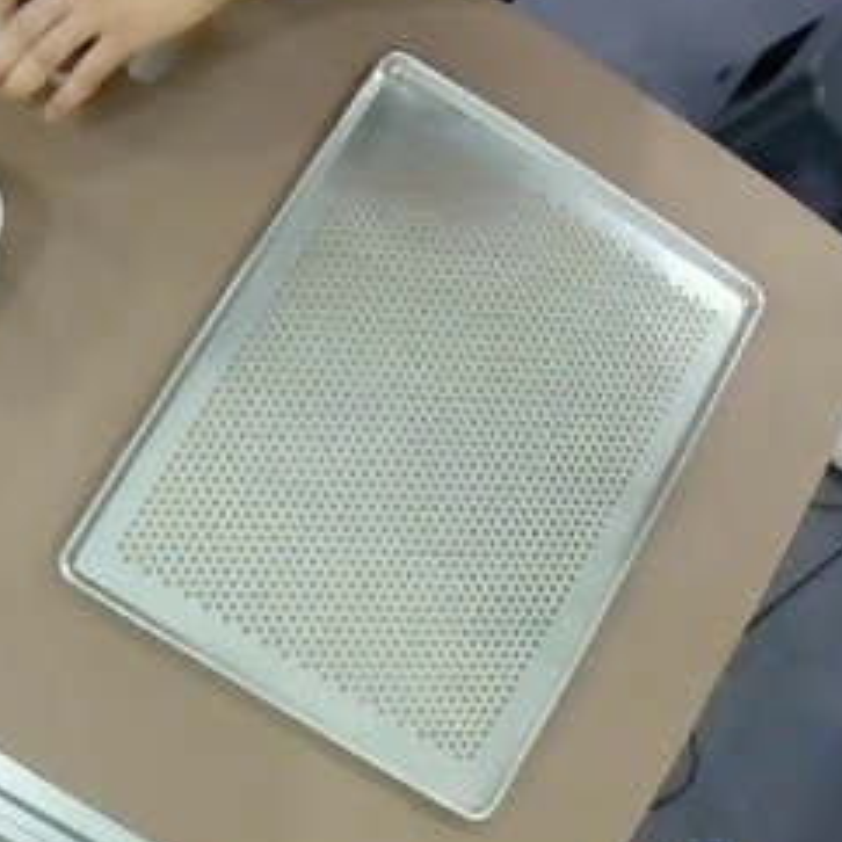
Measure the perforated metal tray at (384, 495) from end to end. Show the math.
Actual span ≈ 40.6 cm
Edge pixels: (265, 702), (590, 175)
Apparent span = √((590 − 265)² + (702 − 175)²) = 619 px
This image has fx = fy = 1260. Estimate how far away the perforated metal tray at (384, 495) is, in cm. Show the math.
Depth = focal length × actual span ÷ apparent span = 1260 × 40.6 ÷ 619 = 82.6 cm
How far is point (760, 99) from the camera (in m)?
1.47
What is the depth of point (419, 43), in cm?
80.6
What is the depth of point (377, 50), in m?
0.80
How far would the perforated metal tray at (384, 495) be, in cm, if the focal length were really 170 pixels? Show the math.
Depth = focal length × actual span ÷ apparent span = 170 × 40.6 ÷ 619 = 11.2 cm
